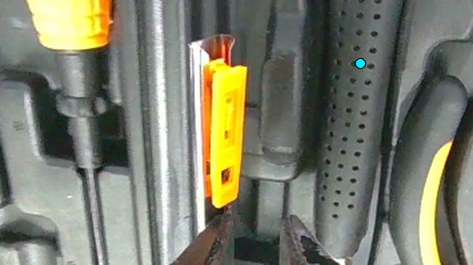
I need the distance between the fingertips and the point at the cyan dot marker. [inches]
2.1 inches.
